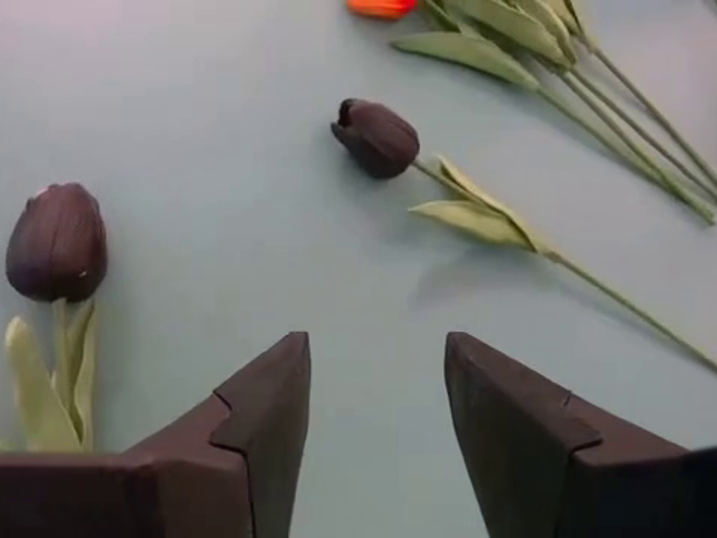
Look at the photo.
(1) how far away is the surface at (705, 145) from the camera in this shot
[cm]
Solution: 39.1
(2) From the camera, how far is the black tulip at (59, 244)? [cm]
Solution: 17.5
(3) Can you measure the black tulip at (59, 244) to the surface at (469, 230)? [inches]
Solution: 7.6
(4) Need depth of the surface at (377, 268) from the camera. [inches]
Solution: 10.0
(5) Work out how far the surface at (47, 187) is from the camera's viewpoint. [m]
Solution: 0.201
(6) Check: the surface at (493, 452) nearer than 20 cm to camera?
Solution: Yep.
